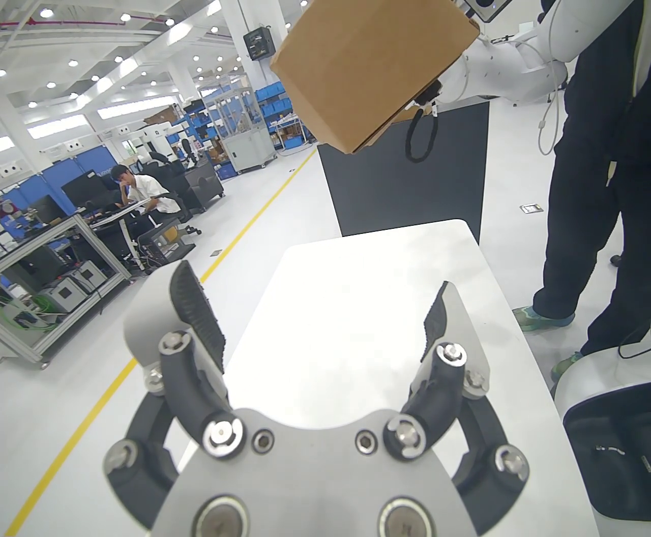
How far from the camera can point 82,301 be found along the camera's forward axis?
2.343 metres

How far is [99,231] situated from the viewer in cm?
262.0

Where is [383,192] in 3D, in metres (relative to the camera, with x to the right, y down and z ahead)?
(0.335, -0.402, 1.231)

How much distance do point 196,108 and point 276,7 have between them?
299.0cm

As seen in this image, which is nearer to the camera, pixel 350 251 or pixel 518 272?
pixel 350 251

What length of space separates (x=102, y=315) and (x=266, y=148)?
15.880ft

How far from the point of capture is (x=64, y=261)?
2.852 m

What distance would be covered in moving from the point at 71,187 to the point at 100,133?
510.1 centimetres

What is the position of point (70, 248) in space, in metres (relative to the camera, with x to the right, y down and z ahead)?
(-3.307, -0.309, 3.054)

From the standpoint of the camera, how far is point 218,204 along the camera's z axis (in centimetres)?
441.5

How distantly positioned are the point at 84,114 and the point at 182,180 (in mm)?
4615

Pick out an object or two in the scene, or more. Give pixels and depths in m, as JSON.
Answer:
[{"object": "carton", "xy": [371, 66], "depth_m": 0.136}]

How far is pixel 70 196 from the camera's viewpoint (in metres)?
2.337

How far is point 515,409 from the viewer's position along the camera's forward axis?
32.8 cm

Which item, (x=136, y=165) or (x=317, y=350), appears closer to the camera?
(x=317, y=350)

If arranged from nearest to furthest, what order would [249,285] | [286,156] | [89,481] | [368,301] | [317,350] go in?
1. [317,350]
2. [368,301]
3. [89,481]
4. [249,285]
5. [286,156]

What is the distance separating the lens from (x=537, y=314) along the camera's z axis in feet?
3.375

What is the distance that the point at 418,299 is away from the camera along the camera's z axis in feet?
1.775
